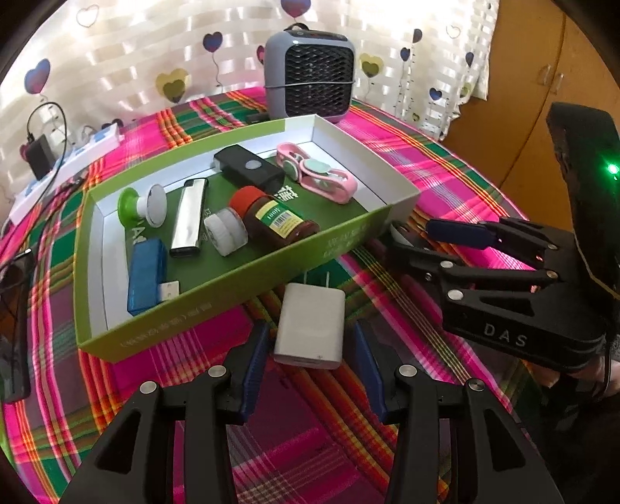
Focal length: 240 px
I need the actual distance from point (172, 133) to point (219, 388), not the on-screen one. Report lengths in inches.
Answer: 13.3 inches
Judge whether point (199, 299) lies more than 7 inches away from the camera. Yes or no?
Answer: no
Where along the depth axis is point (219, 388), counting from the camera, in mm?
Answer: 69 millimetres
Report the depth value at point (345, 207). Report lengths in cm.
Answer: 18.7 centimetres
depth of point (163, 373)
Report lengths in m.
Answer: 0.105 metres
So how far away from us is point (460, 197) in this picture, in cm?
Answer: 22.4 centimetres
